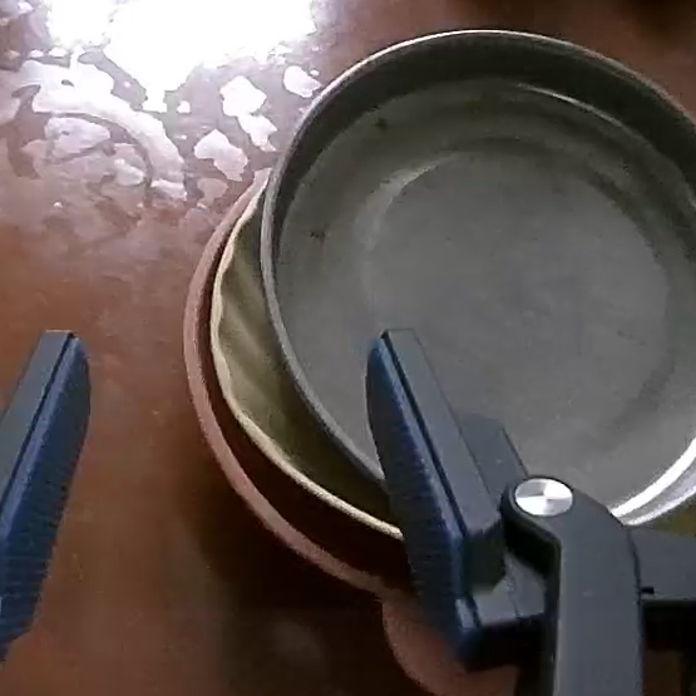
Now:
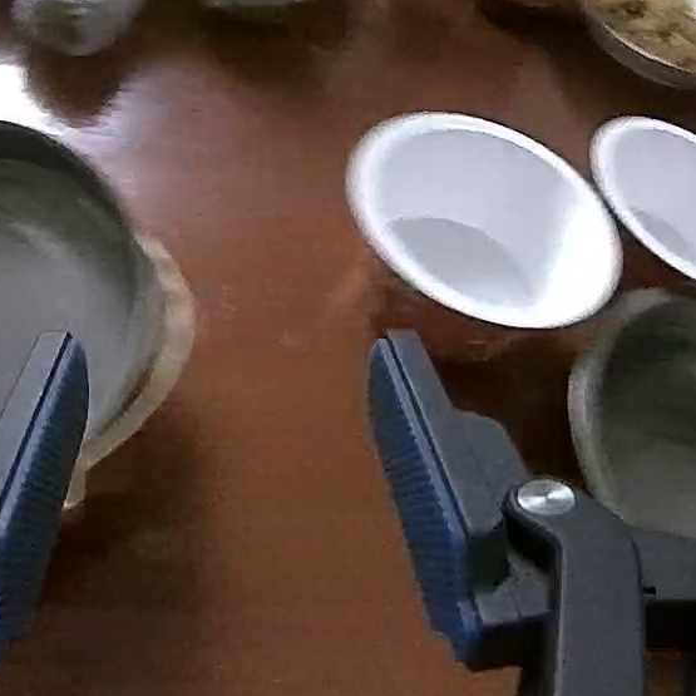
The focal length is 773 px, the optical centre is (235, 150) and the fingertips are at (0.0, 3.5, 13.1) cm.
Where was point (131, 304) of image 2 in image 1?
out of view
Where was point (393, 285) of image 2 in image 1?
out of view
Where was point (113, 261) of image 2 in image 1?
[686, 247]
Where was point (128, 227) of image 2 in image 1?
out of view
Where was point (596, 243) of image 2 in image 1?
out of view
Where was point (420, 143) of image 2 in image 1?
out of view
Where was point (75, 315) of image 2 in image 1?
[650, 301]
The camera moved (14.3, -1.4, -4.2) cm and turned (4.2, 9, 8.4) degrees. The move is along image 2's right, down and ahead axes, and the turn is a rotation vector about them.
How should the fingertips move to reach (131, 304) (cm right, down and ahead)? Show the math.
Match in image 1: out of view, so can't triangulate
Depth ≈ 23.0 cm
Right of the camera ≈ -3.2 cm
Down from the camera ≈ 4.7 cm
From the fingertips = (right, down, depth) − fingertips = (-3.2, 4.7, 23.0) − (0.0, 3.5, 13.1) = (-3.2, 1.2, 9.9) cm
Would the fingertips close on that exact spot? no
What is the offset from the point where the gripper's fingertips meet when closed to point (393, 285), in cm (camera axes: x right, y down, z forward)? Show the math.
Match in image 1: out of view, so can't triangulate
Depth ≈ 27.4 cm
Right of the camera ≈ 5.7 cm
Down from the camera ≈ 4.9 cm
From the fingertips = (right, down, depth) − fingertips = (5.7, 4.9, 27.4) − (0.0, 3.5, 13.1) = (5.7, 1.4, 14.3) cm
Would the fingertips close on that exact spot? no
